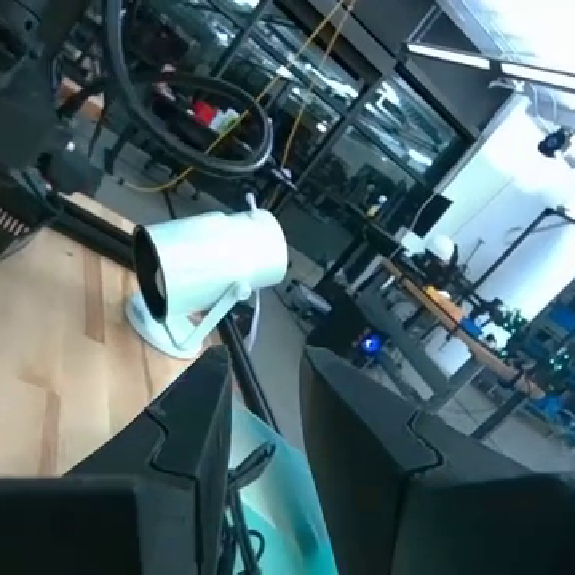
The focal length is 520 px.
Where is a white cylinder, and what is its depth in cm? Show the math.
Location: (208, 253)
Endpoints: (138, 276), (287, 246)
Size in the image = √((287 − 138)² + (276 − 246)²) = 152 px
True size ≈ 17.3 cm
Depth = focal length × true size / size in the image = 520 × 17.3 / 152 = 59.2 cm
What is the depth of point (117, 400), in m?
0.46
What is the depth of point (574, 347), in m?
3.84
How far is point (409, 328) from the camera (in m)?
3.48
